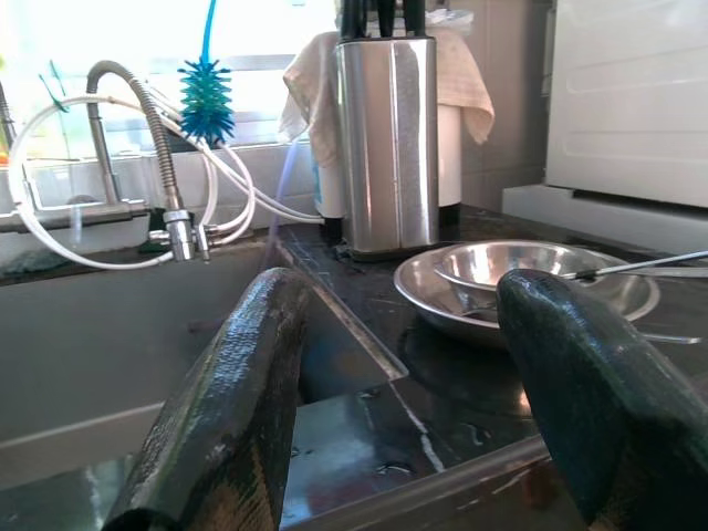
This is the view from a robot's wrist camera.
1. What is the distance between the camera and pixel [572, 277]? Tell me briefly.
Around 30.8 centimetres.
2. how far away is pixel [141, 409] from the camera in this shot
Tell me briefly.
Roughly 63.7 centimetres from the viewpoint.
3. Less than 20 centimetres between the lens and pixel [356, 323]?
Nope.
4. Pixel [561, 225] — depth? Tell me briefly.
Roughly 66.1 centimetres.
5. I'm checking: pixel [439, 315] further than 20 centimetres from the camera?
Yep.
